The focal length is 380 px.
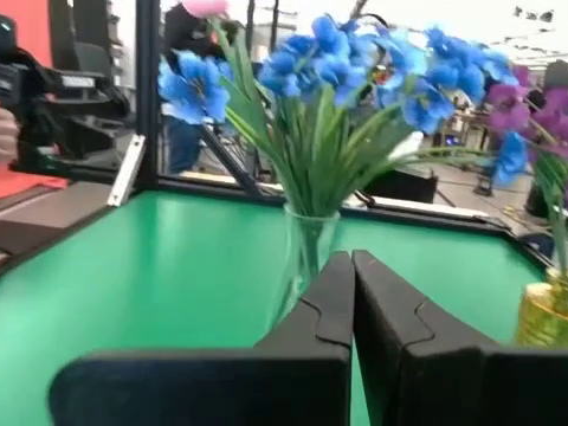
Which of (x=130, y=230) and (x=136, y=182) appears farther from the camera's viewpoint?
(x=136, y=182)

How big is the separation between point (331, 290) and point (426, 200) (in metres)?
2.722

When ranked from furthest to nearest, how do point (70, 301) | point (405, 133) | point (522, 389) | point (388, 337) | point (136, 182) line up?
point (136, 182) → point (70, 301) → point (405, 133) → point (388, 337) → point (522, 389)

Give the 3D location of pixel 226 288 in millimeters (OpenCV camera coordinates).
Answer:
(-67, 89, 461)

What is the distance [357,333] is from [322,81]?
0.195m

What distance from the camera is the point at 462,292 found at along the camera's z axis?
0.510 meters

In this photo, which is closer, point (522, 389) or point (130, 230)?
point (522, 389)

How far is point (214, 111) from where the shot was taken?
19.6cm

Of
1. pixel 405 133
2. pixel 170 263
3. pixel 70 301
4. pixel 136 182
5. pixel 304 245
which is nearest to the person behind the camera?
pixel 405 133

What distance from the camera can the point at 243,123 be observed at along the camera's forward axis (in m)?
0.270

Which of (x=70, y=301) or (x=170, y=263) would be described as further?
(x=170, y=263)

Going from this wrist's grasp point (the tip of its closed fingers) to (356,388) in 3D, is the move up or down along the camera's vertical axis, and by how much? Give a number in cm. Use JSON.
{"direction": "down", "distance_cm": 13.4}

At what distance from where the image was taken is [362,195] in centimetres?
80.3

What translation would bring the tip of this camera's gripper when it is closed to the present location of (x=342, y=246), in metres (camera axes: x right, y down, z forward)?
(0.078, 0.037, 0.508)

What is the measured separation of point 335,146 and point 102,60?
4.079 meters

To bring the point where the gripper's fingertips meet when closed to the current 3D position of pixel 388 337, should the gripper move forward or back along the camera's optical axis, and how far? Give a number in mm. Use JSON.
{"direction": "back", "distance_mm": 41}

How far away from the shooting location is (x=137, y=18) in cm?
68.5

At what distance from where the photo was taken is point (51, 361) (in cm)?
32.6

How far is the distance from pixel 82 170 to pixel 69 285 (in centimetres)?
44.0

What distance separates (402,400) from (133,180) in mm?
729

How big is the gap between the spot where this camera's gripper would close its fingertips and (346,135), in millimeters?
177

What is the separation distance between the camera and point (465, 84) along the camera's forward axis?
0.783 ft

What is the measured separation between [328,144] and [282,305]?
147 mm

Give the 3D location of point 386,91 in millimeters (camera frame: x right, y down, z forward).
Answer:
(69, -81, 249)

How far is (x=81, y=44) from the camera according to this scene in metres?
3.465

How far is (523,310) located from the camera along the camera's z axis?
0.370 metres

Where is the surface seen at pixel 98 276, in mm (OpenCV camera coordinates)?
(-214, 73, 458)
